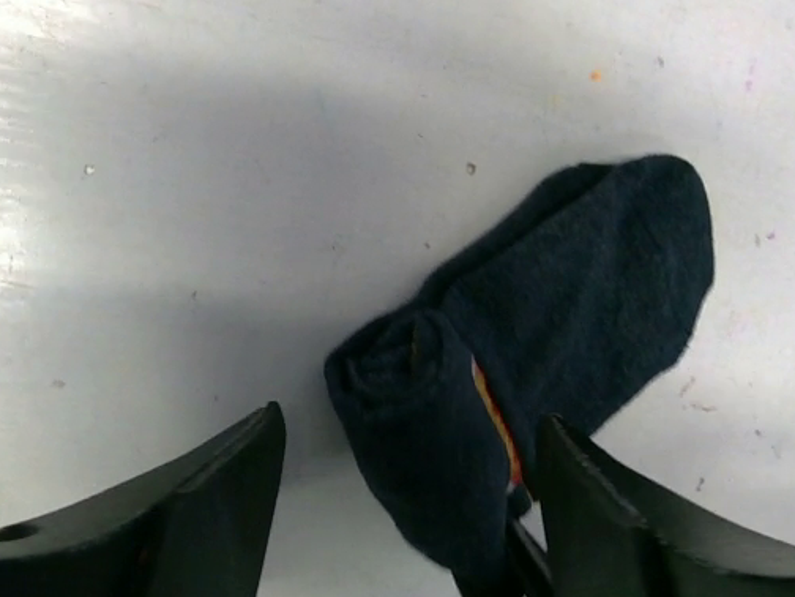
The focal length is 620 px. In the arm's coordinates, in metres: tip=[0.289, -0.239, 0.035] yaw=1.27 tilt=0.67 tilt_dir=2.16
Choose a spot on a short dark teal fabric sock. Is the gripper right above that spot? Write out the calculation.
Short dark teal fabric sock: at (568, 307)
Where the gripper would land: (410, 424)
Offset right in the picture ≈ 0.055 m
Offset up in the picture ≈ 0.019 m
Picture right, in the arm's axes = (cos(yaw), sin(yaw)) = (cos(1.27), sin(1.27)) = (0.296, 0.955)
Picture up, in the arm's axes = (-sin(yaw), cos(yaw)) = (-0.955, 0.296)
Move = offset right × picture right + offset up × picture up = 0.055 × (0.296, 0.955) + 0.019 × (-0.955, 0.296) = (-0.002, 0.058) m
Target = tip + move = (0.289, -0.239) + (-0.002, 0.058) = (0.287, -0.181) m
Distance to move = √((-0.002)² + 0.058²) = 0.058 m
Lined up (within 0.02 m)? 0.058 ≥ 0.02, so no
